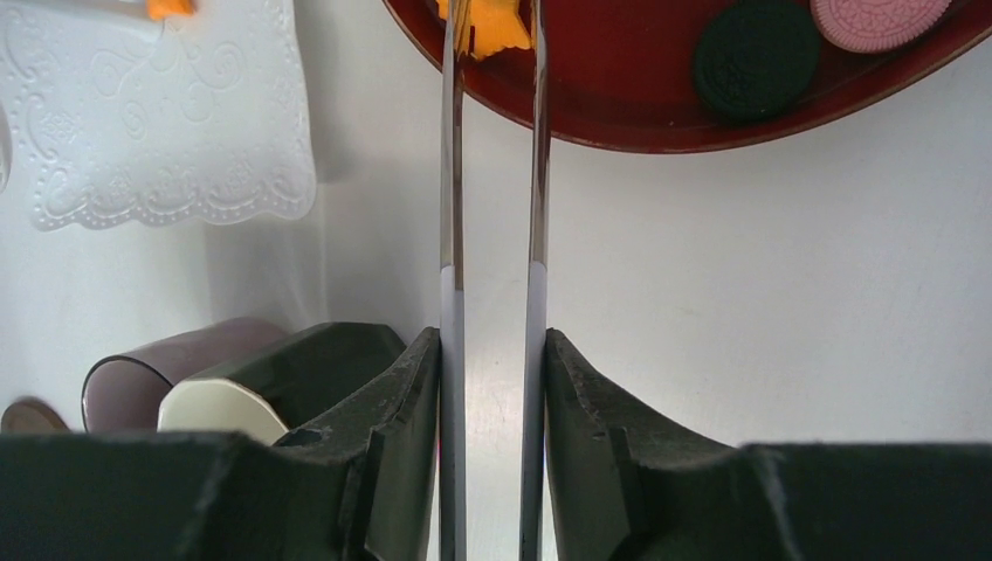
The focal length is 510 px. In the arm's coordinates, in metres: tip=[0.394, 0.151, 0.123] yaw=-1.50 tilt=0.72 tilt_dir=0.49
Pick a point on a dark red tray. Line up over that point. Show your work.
Dark red tray: at (628, 108)
Going straight down, the gripper lands at: (572, 262)
Gap right in the image: about 0.023 m
Gap up in the image: about 0.074 m
Image right, in the arm's axes = (cos(yaw), sin(yaw)) = (cos(-1.50), sin(-1.50)) = (0.071, -0.997)
Image up, in the arm's axes = (-sin(yaw), cos(yaw)) = (0.997, 0.071)
Move = gap right * image right + gap up * image up = 0.023 * (0.071, -0.997) + 0.074 * (0.997, 0.071) = (0.075, -0.018) m
Goal = tip + move = (0.394, 0.151) + (0.075, -0.018) = (0.469, 0.133) m
Distance to move = sqrt(0.075^2 + (-0.018)^2) = 0.077 m
Already lined up (within 0.02 m)? 0.077 >= 0.02, so no
